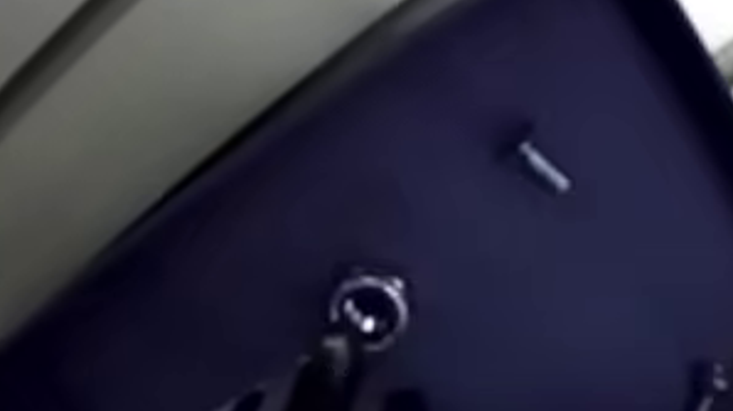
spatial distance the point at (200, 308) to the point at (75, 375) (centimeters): 4.5
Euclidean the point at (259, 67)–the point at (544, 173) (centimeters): 7.0
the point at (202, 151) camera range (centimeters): 22.7
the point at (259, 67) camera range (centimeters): 21.9
